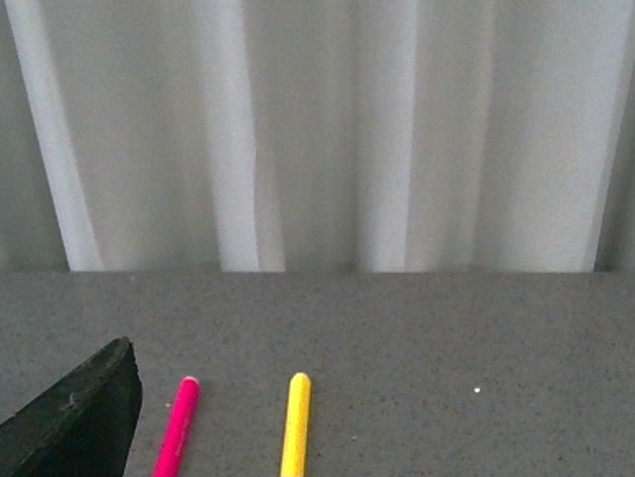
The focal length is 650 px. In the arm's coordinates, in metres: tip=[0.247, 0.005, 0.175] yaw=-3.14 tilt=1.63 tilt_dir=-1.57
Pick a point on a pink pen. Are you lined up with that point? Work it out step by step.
Pink pen: pixel (165, 476)
Where the gripper would land if lowered vertically: below the picture
Offset right in the picture: about -0.132 m
Offset up in the picture: about 0.220 m
Picture right, in the arm's axes = (cos(yaw), sin(yaw)) = (cos(-3.14), sin(-3.14)) = (-1.000, -0.002)
Picture up, in the arm's axes = (-sin(yaw), cos(yaw)) = (0.002, -1.000)
Move = offset right * picture right + offset up * picture up = -0.132 * (-1.000, -0.002) + 0.220 * (0.002, -1.000) = (0.132, -0.220) m
Target = tip + move = (0.247, 0.005) + (0.132, -0.220) = (0.379, -0.215) m
Length of the move = sqrt(0.132^2 + (-0.220)^2) = 0.257 m
Lined up (within 0.02 m)? 0.257 >= 0.02, so no
